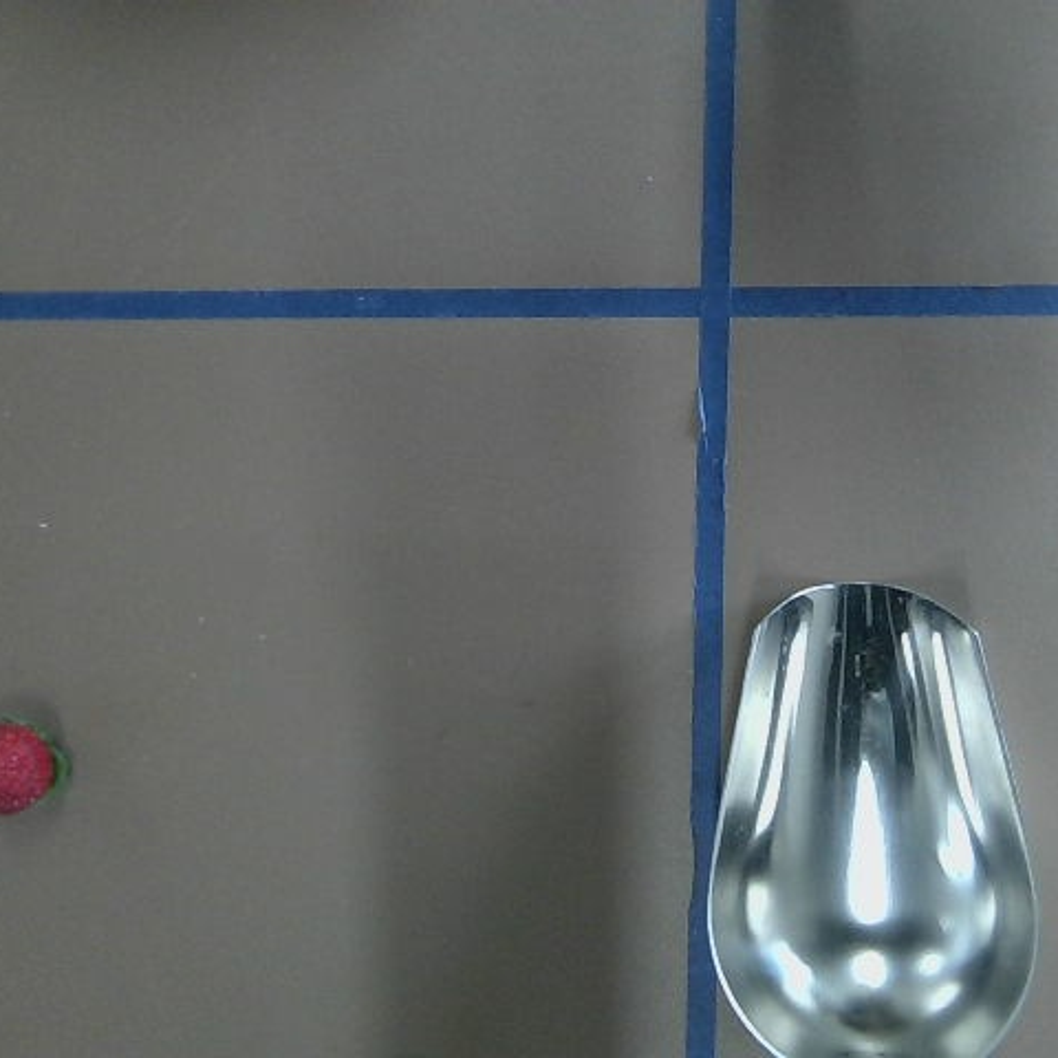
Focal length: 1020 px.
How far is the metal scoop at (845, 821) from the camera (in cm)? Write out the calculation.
Real size: about 9.4 cm
Opposite edges: (719, 821), (1021, 821)
Size in the image = 1021 - 719 = 302 px
Depth = focal length * real size / size in the image = 1020 * 9.4 / 302 = 31.7 cm
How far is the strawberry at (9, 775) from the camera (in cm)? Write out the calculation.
Real size: about 3.2 cm
Opposite edges: (9, 719), (9, 814)
Size in the image = 814 - 719 = 95 px
Depth = focal length * real size / size in the image = 1020 * 3.2 / 95 = 34.4 cm
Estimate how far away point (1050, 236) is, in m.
0.332
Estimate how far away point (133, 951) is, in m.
0.368
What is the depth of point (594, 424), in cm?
34.8
